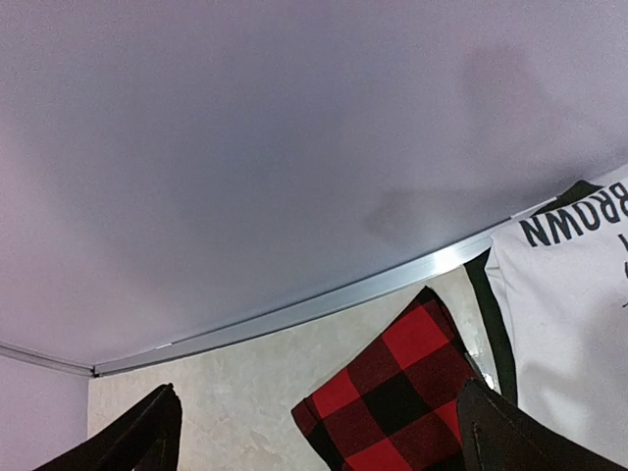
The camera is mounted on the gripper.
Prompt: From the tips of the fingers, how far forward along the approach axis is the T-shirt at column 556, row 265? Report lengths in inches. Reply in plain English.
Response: To be level with the T-shirt at column 556, row 265, the gripper must still advance 3.1 in.

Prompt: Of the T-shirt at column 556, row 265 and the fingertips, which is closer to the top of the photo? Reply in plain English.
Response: The T-shirt at column 556, row 265 is nearer the top of the photo than the fingertips.

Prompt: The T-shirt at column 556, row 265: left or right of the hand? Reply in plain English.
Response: The side of the gripper that the T-shirt at column 556, row 265 is on is the right.

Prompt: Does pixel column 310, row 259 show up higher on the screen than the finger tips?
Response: Yes.

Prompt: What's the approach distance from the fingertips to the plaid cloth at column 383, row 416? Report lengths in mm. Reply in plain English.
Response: The fingertips would draw even with the plaid cloth at column 383, row 416 after a forward move of 77 mm.

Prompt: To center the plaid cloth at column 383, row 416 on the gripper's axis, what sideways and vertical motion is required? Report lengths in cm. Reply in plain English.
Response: The sideways and vertical offset from the gripper's axis to the plaid cloth at column 383, row 416 is 4.8 cm to the right and 12.2 cm down.

